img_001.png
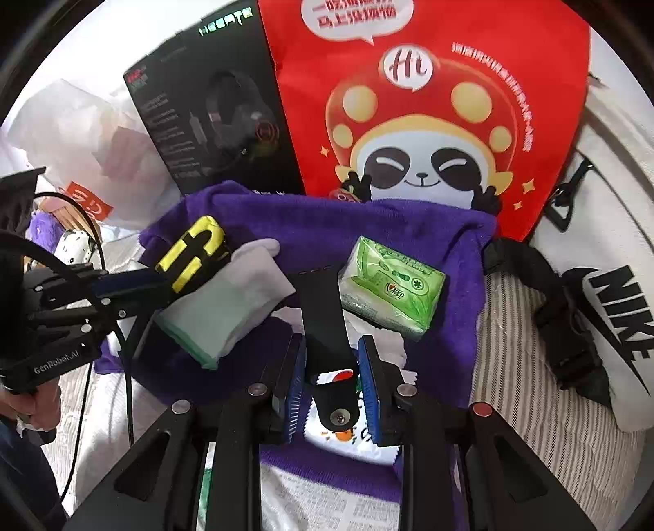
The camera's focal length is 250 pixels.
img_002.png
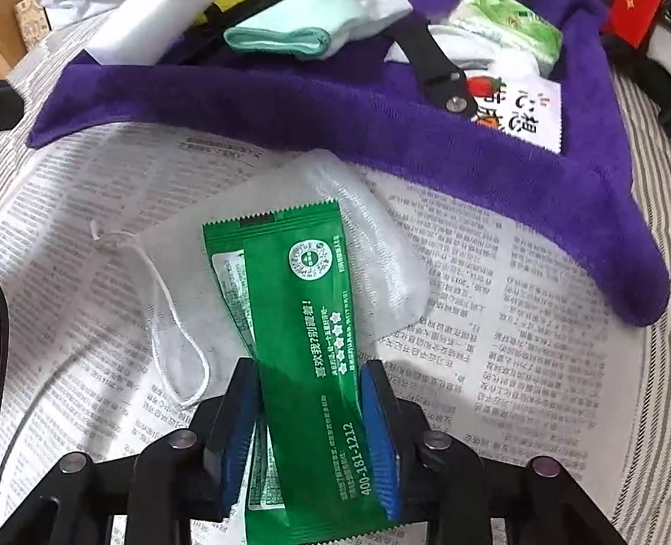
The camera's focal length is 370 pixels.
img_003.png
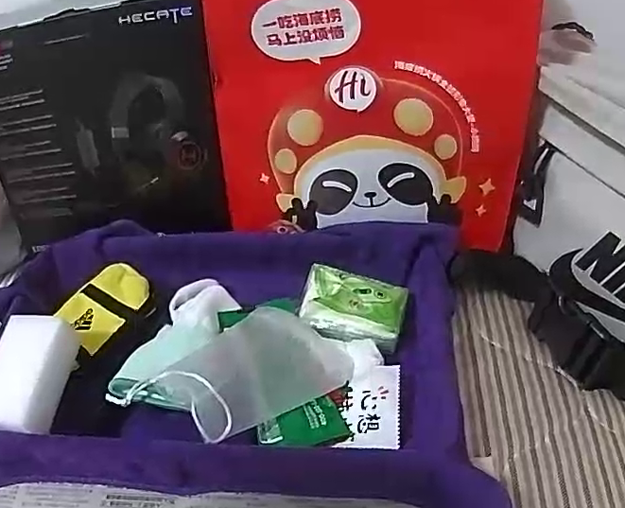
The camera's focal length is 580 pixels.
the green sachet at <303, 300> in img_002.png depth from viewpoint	12.2 cm
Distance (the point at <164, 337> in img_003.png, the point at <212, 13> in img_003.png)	22.8 cm
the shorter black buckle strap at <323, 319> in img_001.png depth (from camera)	12.2 cm
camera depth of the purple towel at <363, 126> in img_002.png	14.2 cm
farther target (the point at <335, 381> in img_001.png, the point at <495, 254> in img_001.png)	The point at <495, 254> in img_001.png
